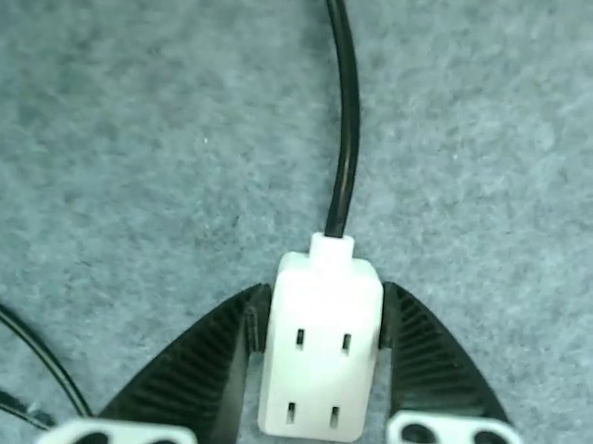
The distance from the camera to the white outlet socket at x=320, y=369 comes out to 10.8 cm.
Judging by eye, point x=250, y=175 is 10.8 cm from the camera.
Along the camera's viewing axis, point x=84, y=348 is 12.4 cm out.
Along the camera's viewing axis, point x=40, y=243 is 11.4 cm out.
